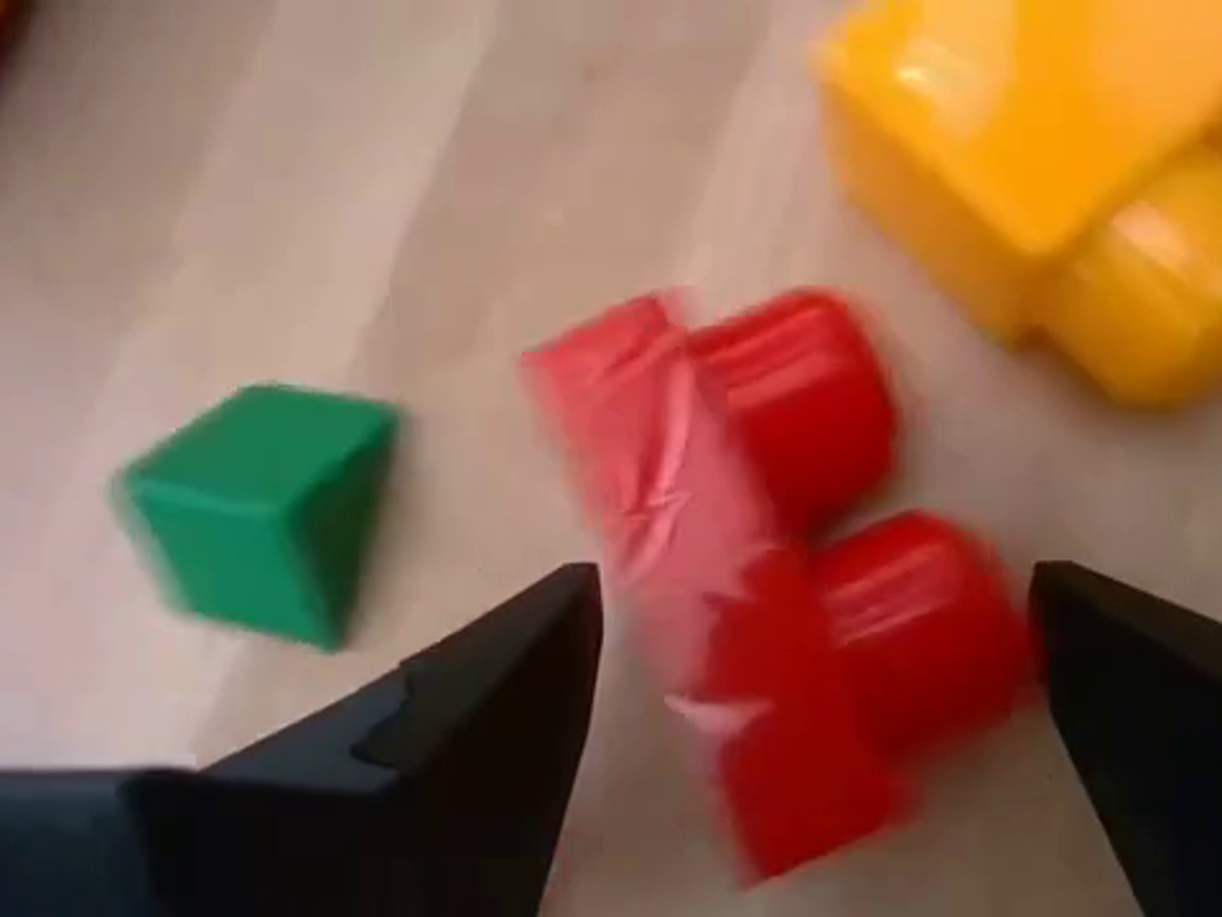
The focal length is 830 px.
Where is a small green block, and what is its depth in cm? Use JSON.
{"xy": [253, 495], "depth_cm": 11.3}
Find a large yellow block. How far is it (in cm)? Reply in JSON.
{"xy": [1039, 118], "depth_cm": 8.7}
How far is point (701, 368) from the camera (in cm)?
9.2
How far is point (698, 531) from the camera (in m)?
0.087
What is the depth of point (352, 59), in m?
0.144
